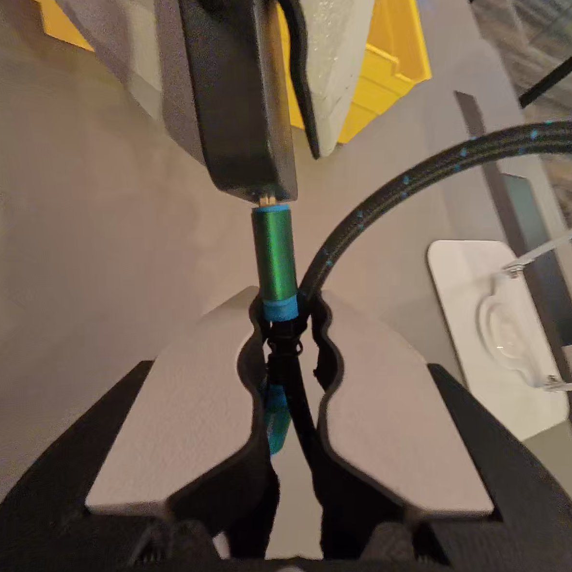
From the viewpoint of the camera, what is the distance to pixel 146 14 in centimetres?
9.0

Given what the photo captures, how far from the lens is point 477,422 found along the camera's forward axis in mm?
75

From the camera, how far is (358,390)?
0.083m

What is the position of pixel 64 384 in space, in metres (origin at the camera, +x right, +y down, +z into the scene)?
(-0.127, 0.058, 0.220)

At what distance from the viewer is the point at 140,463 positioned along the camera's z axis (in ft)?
0.217

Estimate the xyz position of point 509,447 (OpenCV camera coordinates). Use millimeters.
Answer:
(42, 31, 70)

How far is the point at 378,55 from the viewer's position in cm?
31.5

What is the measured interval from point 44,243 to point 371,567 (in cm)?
26.1

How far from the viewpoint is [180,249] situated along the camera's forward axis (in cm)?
28.8

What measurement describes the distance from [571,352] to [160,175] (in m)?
0.535

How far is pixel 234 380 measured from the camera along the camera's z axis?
0.085 metres

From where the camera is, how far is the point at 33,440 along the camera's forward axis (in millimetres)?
203

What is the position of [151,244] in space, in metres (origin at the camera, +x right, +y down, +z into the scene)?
(-0.094, -0.026, 0.278)

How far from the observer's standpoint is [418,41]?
1.161 ft
